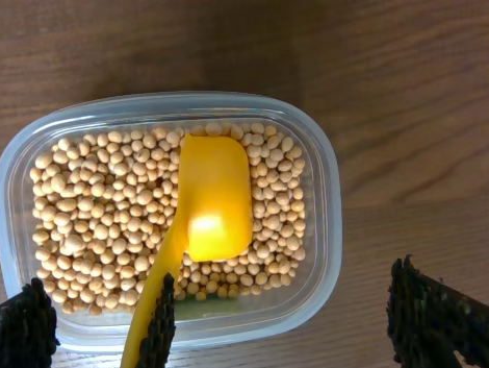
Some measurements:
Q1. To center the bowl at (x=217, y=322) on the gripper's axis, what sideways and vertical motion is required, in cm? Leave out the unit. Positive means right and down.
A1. (0.3, 6.1)

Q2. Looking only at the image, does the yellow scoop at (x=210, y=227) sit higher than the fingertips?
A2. yes

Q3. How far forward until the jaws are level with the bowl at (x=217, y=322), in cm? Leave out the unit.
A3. 5.3

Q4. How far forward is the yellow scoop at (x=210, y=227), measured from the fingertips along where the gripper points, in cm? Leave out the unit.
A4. 6.0

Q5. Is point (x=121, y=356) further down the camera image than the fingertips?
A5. yes

